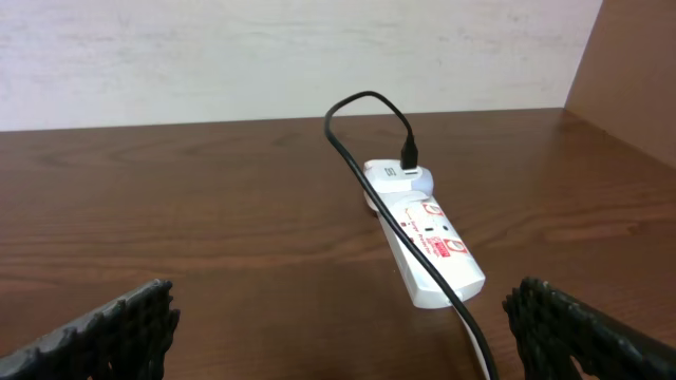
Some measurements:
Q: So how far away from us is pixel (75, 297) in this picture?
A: about 296mm
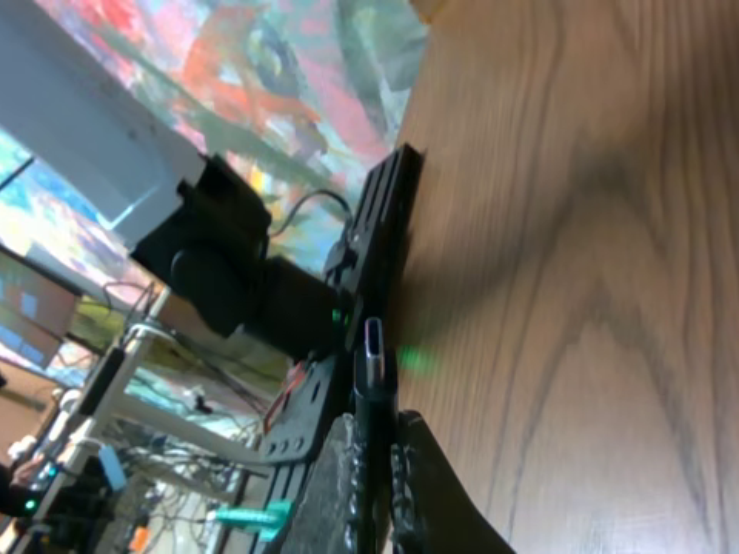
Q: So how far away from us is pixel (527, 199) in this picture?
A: about 305mm
